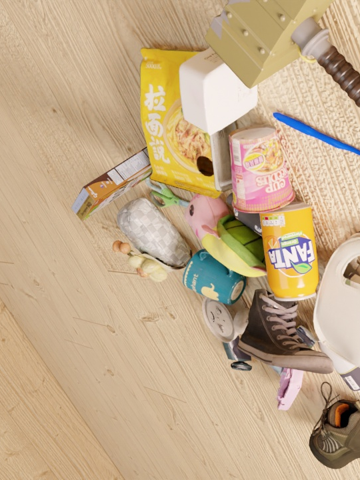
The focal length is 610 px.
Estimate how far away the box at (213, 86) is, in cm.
85.2
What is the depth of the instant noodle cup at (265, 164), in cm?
90.5
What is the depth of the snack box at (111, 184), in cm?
110.0
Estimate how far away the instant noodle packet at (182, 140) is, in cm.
97.6
